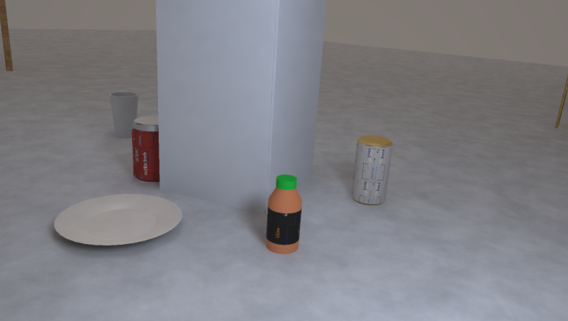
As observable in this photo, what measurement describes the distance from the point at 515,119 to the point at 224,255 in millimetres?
1511

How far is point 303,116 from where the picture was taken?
2.986 feet

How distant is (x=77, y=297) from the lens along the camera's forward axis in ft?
1.83

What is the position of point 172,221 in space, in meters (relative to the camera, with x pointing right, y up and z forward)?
(-0.176, -0.097, 0.739)

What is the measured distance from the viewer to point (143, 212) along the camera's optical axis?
0.79m

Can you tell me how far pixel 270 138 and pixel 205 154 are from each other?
13.0 cm

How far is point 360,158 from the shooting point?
0.87m

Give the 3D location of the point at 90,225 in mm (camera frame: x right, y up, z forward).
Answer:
(-302, -102, 728)

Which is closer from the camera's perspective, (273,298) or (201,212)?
(273,298)

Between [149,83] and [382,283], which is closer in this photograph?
[382,283]

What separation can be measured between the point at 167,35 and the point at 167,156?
0.22 meters

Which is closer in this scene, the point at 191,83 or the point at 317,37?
the point at 191,83

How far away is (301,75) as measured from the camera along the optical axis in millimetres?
860

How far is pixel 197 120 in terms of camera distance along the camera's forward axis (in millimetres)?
822

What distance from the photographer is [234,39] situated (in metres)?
0.75

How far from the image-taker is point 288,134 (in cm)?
85.1

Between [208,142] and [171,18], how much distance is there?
218mm

